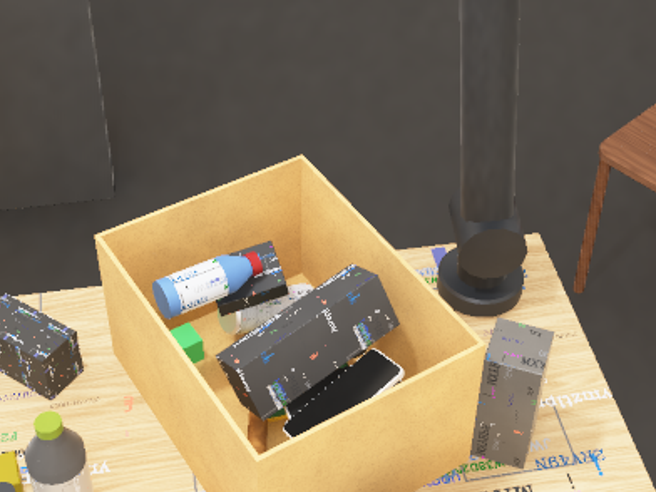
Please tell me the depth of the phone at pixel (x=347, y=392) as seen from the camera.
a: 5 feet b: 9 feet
a
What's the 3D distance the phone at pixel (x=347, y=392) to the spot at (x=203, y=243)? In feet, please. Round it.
1 foot
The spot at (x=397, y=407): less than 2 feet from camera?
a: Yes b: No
b
